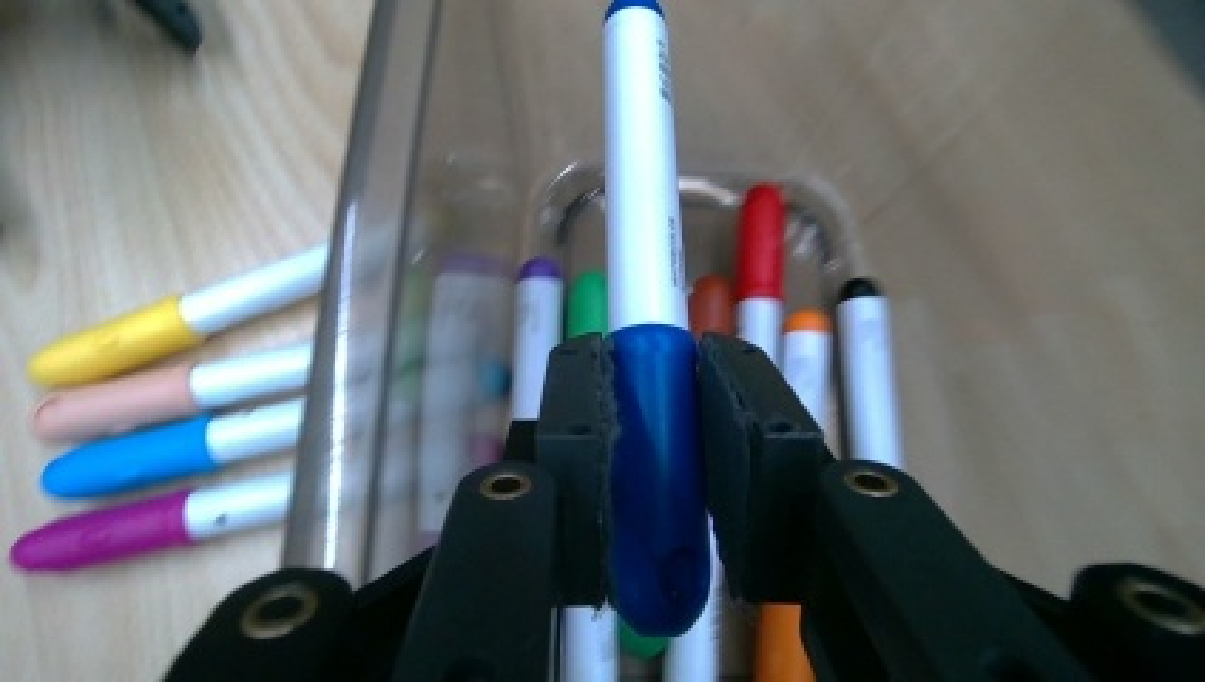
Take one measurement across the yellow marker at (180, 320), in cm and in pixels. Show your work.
Physical size: about 1.7 cm
Edge pixels: (171, 295), (190, 346)
Size in the image = sqrt((190 - 171)^2 + (346 - 295)^2) = 54 px
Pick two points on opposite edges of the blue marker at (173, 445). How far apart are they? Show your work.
Physical size: about 1.6 cm
Edge pixels: (168, 424), (181, 476)
Size in the image = sqrt((181 - 168)^2 + (476 - 424)^2) = 54 px
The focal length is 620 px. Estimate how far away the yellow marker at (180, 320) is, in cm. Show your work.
Distance from the camera = focal length * physical size / size in the image = 620 * 1.7 / 54 = 19.5 cm
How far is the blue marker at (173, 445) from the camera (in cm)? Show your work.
Distance from the camera = focal length * physical size / size in the image = 620 * 1.6 / 54 = 18.4 cm
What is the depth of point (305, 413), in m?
0.078
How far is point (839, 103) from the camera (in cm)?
25.6
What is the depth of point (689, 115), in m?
0.248
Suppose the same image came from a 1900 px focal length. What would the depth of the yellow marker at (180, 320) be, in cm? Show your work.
Distance from the camera = focal length * physical size / size in the image = 1900 * 1.7 / 54 = 59.8 cm
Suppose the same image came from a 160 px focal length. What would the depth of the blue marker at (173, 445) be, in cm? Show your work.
Distance from the camera = focal length * physical size / size in the image = 160 * 1.6 / 54 = 4.7 cm
